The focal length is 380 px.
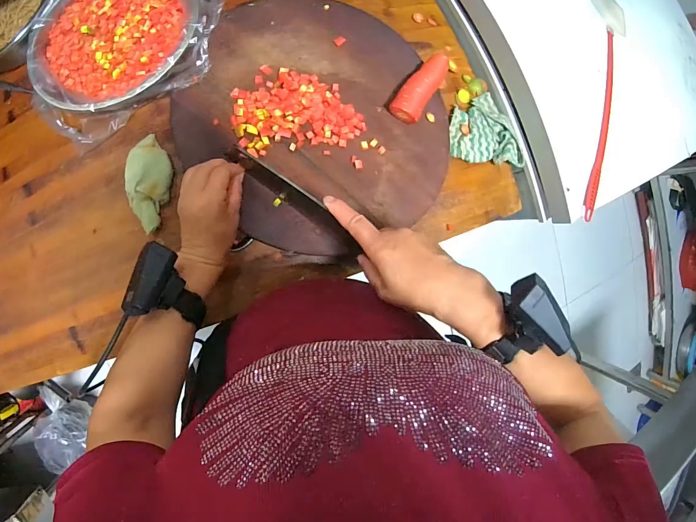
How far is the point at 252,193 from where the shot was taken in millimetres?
425

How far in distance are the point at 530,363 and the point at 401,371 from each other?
155 millimetres

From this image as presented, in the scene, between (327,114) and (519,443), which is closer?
(519,443)

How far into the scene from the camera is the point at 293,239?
17.16 inches

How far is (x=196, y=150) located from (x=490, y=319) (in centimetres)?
35.8

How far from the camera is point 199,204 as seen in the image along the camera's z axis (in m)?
0.36

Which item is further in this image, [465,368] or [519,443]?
[465,368]

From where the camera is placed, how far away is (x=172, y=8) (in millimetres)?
356

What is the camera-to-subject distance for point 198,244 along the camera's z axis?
1.196 feet

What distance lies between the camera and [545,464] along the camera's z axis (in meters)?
0.17

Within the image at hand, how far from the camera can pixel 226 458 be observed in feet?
0.54

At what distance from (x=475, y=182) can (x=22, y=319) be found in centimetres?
69.7

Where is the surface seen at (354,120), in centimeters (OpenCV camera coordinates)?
(1.4, -16.4, 42.7)

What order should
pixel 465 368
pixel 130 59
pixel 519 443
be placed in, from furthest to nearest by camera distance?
1. pixel 130 59
2. pixel 465 368
3. pixel 519 443

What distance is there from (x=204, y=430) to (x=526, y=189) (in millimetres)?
565

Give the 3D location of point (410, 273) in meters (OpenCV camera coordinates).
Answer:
(0.054, 0.010, 0.324)

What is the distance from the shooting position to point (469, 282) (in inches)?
12.42

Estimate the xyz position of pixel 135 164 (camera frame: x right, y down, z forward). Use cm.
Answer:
(-24.8, -12.1, 39.1)

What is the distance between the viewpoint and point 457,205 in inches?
20.69

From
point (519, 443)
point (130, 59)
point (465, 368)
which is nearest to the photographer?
point (519, 443)

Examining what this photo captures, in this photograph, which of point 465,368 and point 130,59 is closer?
point 465,368

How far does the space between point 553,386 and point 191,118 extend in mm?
471

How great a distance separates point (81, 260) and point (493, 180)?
23.51 inches
